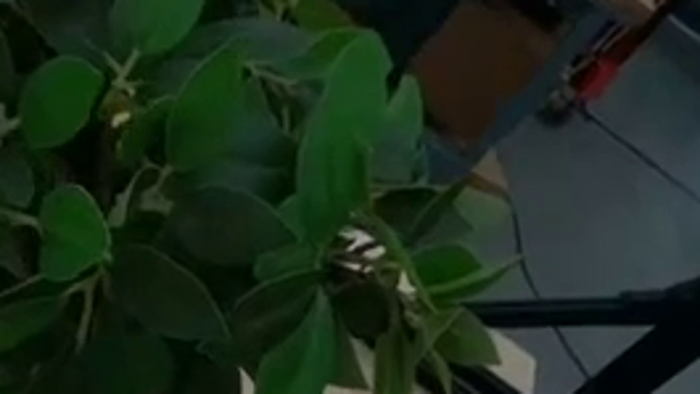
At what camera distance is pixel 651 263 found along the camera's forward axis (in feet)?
13.913

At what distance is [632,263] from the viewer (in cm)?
411.4

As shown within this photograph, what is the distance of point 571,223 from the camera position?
4.056 meters

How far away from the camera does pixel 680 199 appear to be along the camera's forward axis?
519.0cm

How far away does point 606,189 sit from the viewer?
4.663m

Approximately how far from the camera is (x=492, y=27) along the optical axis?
8.567 feet

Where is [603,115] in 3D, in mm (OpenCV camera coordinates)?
(1456, -457, 5476)

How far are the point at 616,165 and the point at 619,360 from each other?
4.322 m

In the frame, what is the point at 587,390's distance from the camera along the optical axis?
0.868m

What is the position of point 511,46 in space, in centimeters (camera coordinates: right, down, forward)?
(44.2, -41.9, 263.6)

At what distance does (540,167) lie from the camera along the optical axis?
432.8 cm

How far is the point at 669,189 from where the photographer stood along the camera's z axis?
525.6 cm

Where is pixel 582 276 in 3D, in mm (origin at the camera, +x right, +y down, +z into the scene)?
(932, 338, 3701)
